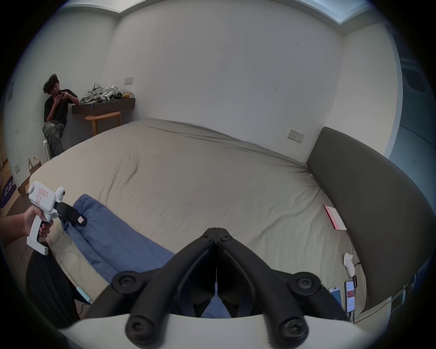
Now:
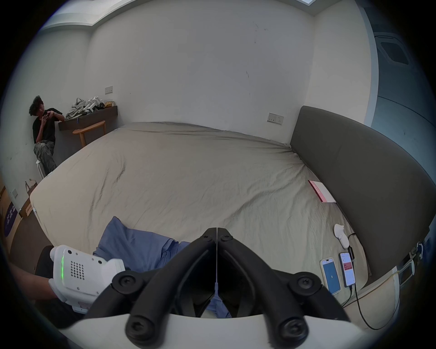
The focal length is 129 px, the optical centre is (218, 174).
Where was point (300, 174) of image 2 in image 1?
[316, 197]
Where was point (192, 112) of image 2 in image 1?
[213, 117]
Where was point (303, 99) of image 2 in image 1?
[325, 120]
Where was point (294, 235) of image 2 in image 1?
[309, 263]
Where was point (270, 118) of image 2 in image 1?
[290, 135]
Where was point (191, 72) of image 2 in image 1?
[217, 76]
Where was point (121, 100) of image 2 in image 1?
[140, 94]
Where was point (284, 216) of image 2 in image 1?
[302, 243]
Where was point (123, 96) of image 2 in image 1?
[142, 90]
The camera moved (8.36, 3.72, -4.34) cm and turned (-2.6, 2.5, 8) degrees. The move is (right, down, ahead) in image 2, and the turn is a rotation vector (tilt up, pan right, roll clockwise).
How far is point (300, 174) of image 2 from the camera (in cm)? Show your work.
In image 1: (316, 197)
Lens distortion: too large to triangulate
Depth ≈ 80.9 cm
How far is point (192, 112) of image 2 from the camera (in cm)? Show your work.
In image 1: (213, 117)
Lens distortion: too large to triangulate
Depth ≈ 128.9 cm
